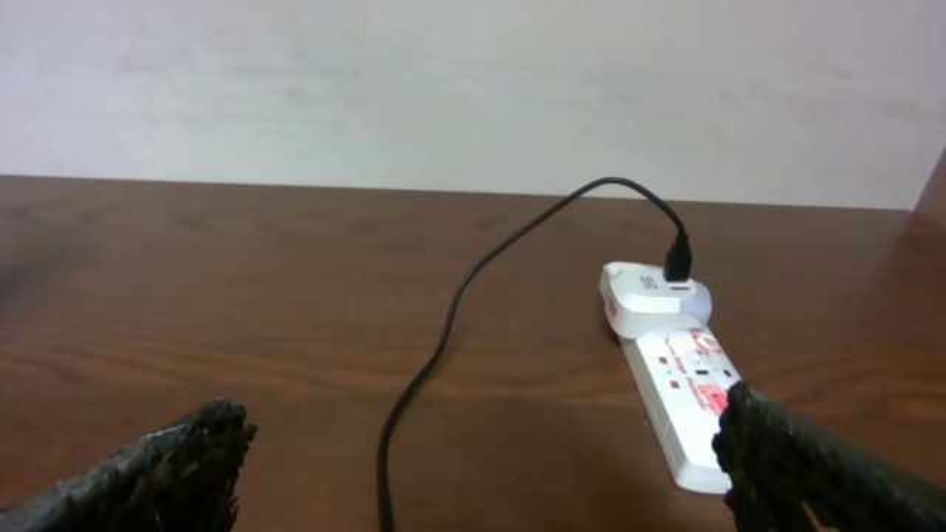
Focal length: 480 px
[request] To slide the white adapter at x=658, y=311 to the nearest side edge of the photo, which way should it move, right or left?
[a] right
[b] left
[reply] a
[request] If this image were projected onto a see-through screen, is the white adapter at x=658, y=311 on the right or left for viewers behind the screen?
[a] left
[b] right
[reply] a
